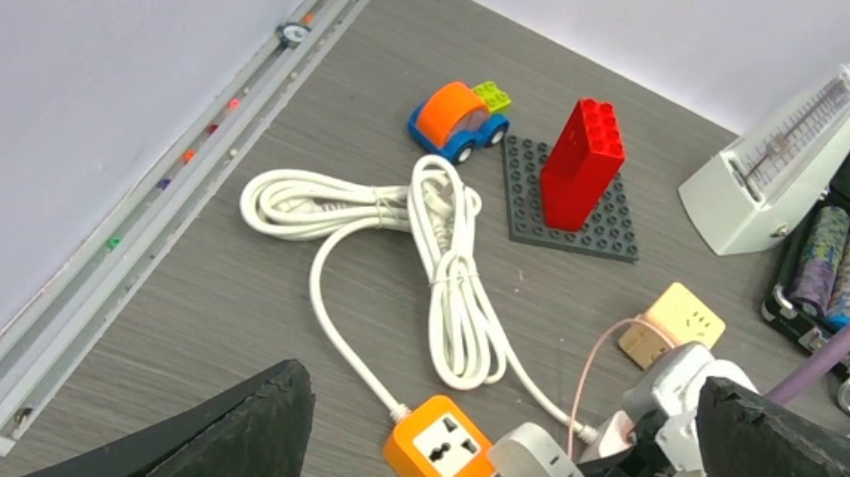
Seen from the wrist camera, if the arm fetches the plug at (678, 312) and brings it back to the gripper's starting point, is the trip out a move to the left?

no

Is 'go left' good advice for getting the gripper to the orange power strip, judging by the camera view?

yes

Swinging the camera to the left, is the plug lost from view later or earlier than the middle of the current shot?

earlier

Sweeping right in the camera image, does the gripper travel away from or toward the orange power strip?

away from

If the image is revealed gradually from the bottom up, which of the orange power strip or the plug appears first?

the orange power strip

